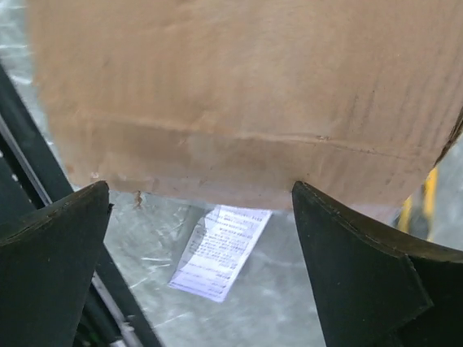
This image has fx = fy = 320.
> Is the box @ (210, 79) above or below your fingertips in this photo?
Above.
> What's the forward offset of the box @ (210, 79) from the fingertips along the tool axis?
0.7 inches.
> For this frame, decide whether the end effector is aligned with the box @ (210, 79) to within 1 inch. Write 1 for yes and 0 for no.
0
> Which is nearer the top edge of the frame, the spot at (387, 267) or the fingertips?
The fingertips.
